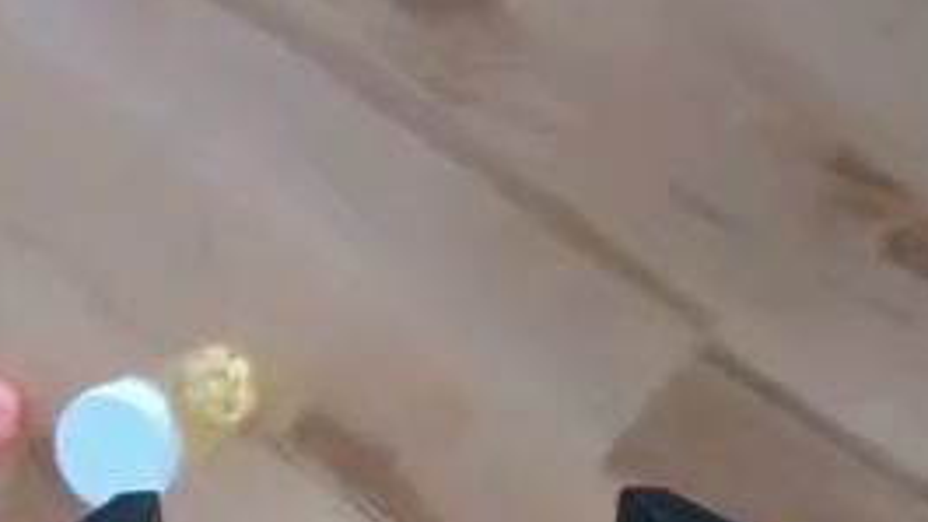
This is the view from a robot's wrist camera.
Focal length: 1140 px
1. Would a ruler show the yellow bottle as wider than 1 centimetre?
Yes
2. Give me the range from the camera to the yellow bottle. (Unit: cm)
About 23.1 centimetres
